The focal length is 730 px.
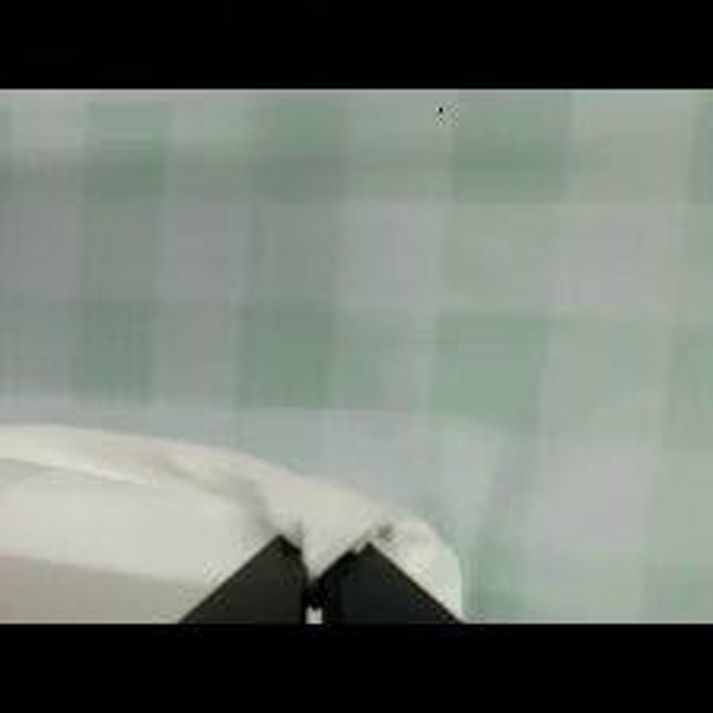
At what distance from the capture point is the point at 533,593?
256mm

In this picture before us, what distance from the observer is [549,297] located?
248 millimetres

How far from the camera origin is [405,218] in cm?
26.1

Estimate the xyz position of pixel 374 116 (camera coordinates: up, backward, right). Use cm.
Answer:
(10.1, -26.2, 2.3)

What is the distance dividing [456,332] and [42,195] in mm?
186

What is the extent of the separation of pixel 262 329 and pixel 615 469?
0.136 meters

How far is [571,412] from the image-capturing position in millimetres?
248

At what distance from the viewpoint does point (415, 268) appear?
26.0 centimetres

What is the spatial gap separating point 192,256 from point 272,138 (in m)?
0.055

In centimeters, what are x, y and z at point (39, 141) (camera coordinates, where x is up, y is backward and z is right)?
(10.8, -30.9, -11.4)

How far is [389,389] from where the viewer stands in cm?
26.8

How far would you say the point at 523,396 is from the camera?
25.3 cm

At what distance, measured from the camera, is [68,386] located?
1.017 feet

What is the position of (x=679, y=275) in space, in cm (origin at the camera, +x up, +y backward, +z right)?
(3.9, -23.4, 11.8)

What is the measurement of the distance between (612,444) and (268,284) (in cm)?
13.6

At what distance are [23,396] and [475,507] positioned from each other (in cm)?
19.6

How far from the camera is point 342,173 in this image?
0.265 metres

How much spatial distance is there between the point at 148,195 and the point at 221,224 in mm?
35
